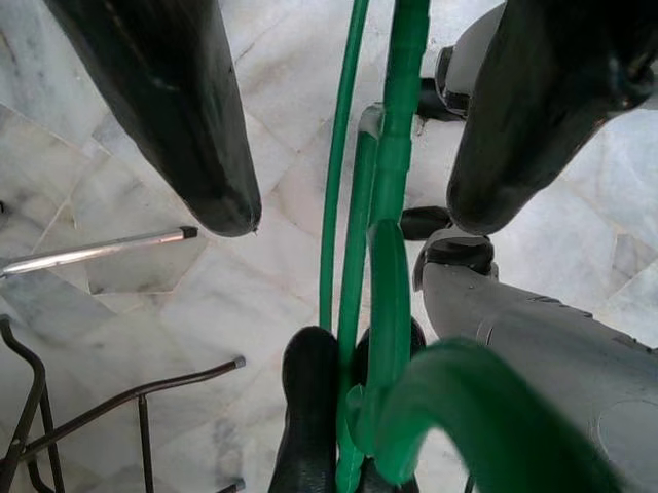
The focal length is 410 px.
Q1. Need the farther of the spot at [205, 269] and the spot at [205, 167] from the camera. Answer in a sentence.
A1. For the spot at [205, 269] versus the spot at [205, 167], the deeper object is the spot at [205, 269].

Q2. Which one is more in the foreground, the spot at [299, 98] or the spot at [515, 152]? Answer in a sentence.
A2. Of the spot at [299, 98] and the spot at [515, 152], the shallower in depth is the spot at [515, 152].

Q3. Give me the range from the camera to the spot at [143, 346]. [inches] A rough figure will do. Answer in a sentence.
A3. Measured from the camera, the spot at [143, 346] is 38in away.

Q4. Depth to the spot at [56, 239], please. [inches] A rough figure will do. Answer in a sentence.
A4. From the look of it, the spot at [56, 239] is 36in from the camera.

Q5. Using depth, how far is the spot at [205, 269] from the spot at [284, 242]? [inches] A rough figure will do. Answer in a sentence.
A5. The 3D distance between the spot at [205, 269] and the spot at [284, 242] comes to 7in.

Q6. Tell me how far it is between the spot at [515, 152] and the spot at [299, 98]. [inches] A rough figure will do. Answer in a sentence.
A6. The distance of the spot at [515, 152] from the spot at [299, 98] is about 30in.

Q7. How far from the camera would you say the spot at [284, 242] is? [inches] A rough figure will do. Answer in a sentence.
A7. The spot at [284, 242] has a depth from the camera of 34in.

